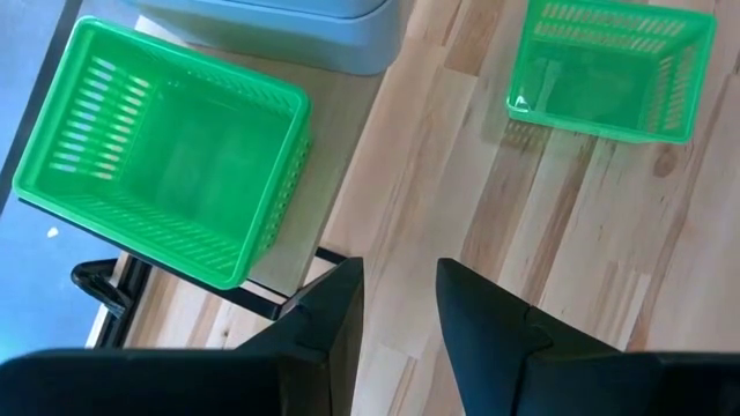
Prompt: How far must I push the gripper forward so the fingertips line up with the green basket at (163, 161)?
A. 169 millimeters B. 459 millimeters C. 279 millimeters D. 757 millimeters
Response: A. 169 millimeters

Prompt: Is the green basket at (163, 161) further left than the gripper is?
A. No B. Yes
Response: B. Yes

